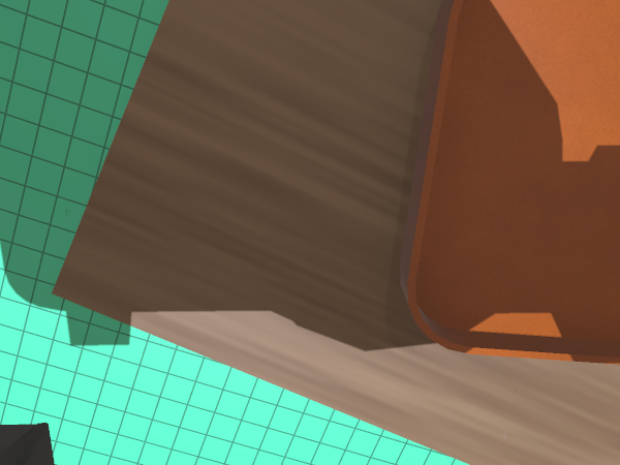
### Which one is farther, camera-wise: point x=392, y=438 or point x=440, y=47?
A. point x=440, y=47
B. point x=392, y=438
B

### how far away is point x=412, y=360 from the camera in this shot
A. 32.5 cm
B. 12.6 cm
C. 20.2 cm
D. 52.3 cm
C

### What's the distance from my viewpoint to point x=553, y=314?
A. 19.5 cm
B. 5.8 cm
C. 35.9 cm
D. 10.6 cm
A

### Point x=80, y=281 — depth?
A. 19.0 cm
B. 9.3 cm
A

### At what distance from the camera does point x=40, y=282 appear?
A. 40.5 cm
B. 19.1 cm
C. 86.1 cm
D. 182.9 cm
B

